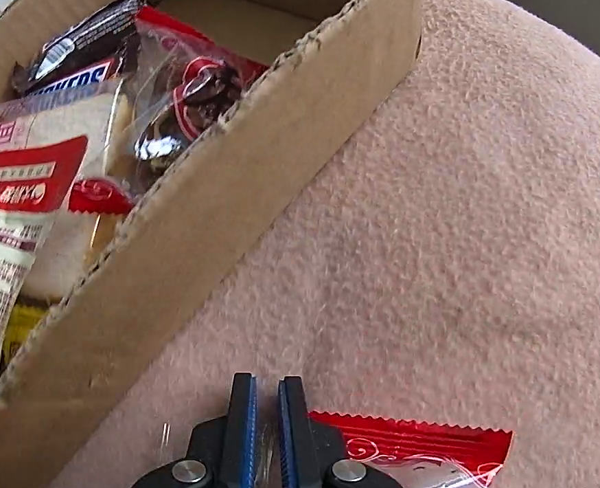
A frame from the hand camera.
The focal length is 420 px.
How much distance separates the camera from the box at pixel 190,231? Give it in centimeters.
About 9.5 centimeters.

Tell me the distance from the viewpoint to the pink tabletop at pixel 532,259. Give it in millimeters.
Close to 121 millimeters.

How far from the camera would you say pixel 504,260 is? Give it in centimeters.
Approximately 12.3 centimeters.

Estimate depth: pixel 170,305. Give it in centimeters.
Looks like 11.1 centimeters.

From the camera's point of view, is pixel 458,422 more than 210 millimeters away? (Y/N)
N

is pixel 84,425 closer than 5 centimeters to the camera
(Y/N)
N

